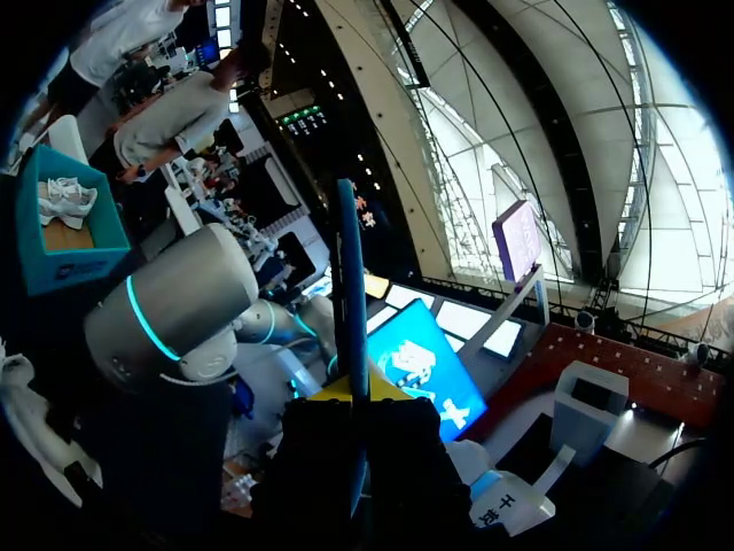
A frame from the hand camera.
Depth of the spot at (490, 281) from the viewer (feet)?
Answer: 16.6
Say which is nearer to the lens: the spot at (224, 410) or the spot at (381, 170).
Answer: spot at (224, 410)
Camera-to-spot at (344, 100) range (feet)?
Answer: 18.6
The spot at (374, 168) — depth (feet)?
Answer: 21.6
distance from camera to the spot at (516, 164) (feet)?
Answer: 13.2
Say the depth of the spot at (446, 231). (in feet)
Answer: 21.1
